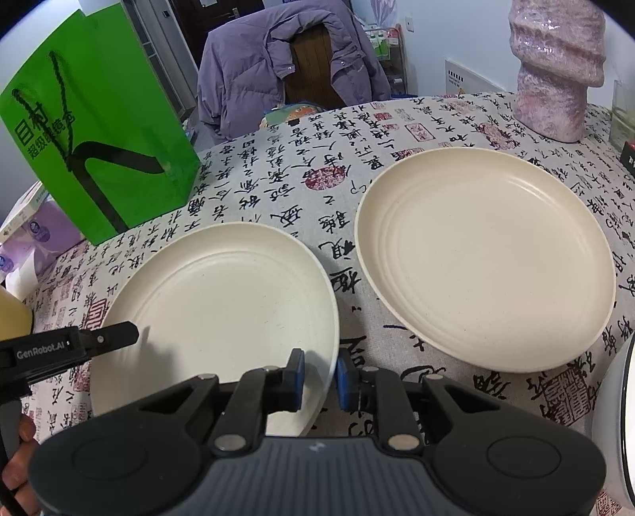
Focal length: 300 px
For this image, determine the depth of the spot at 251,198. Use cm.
About 29.2 centimeters from the camera.
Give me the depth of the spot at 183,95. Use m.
The spot at 183,95 sits about 2.934 meters away.
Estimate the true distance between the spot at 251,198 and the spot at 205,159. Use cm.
15.3 centimeters or so.
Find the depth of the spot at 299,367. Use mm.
The spot at 299,367 sits about 114 millimeters away.
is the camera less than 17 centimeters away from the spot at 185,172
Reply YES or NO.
NO
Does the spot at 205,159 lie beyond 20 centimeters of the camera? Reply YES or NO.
YES
